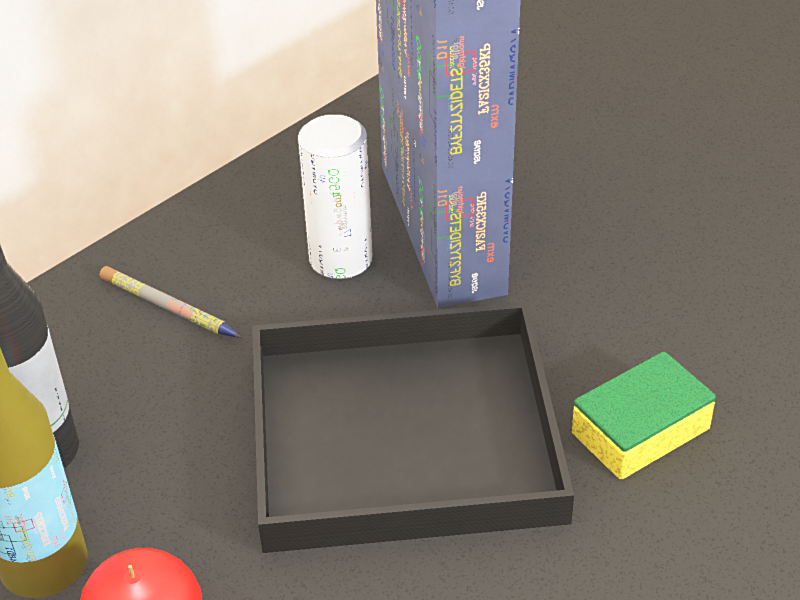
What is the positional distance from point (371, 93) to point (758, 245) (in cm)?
40.4

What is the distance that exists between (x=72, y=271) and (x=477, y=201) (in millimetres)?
355

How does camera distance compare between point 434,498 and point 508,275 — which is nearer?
point 434,498

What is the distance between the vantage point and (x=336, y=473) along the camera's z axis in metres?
0.99

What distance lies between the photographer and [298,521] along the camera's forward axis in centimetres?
92.6

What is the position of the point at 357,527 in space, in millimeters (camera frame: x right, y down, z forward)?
(-29, 154, 936)

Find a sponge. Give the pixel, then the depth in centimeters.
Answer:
[642,414], 98.1 centimeters

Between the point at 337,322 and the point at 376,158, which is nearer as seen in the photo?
the point at 337,322

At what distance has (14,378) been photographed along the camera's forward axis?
0.83 metres

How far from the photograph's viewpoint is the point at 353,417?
1030 millimetres

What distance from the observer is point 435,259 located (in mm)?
1089

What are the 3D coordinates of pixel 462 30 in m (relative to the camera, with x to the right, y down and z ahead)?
(0.043, -0.184, 0.944)

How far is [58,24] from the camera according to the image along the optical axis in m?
1.32

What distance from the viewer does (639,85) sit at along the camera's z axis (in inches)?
52.76

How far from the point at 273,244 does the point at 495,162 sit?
0.24 meters

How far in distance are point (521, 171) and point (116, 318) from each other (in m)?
0.39

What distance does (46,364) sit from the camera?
37.11 inches

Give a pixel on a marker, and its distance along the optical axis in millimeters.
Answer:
[167, 302], 1116 millimeters

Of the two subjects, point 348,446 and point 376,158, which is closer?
point 348,446
